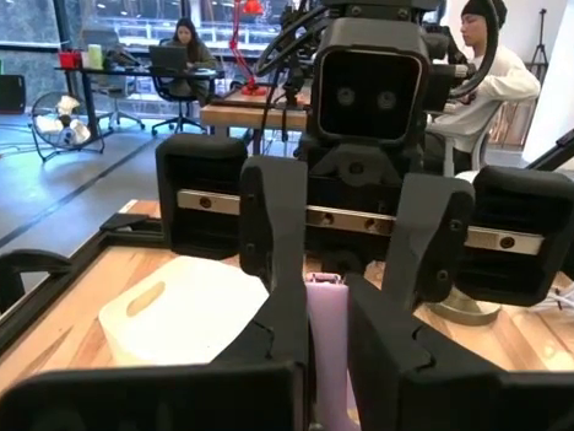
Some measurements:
Find the depth of the point at (531, 300). Reply in plain English.
From the lens, the point at (531, 300) is about 178 millimeters away.

Find which of the point at (362, 384) and the point at (328, 133) lies farther from the camera. Reply in plain English.
Of the pair the point at (362, 384) and the point at (328, 133), the one farther out is the point at (328, 133).

Which object has the greater depth, the point at (168, 50) or the point at (421, 112)? Reply in plain English.
Measured from the camera, the farther of the point at (168, 50) and the point at (421, 112) is the point at (168, 50).

Tell me the distance between the point at (421, 112) and the point at (328, 133). Reply in plain English.
The straight-line distance between the point at (421, 112) and the point at (328, 133) is 44 millimeters.

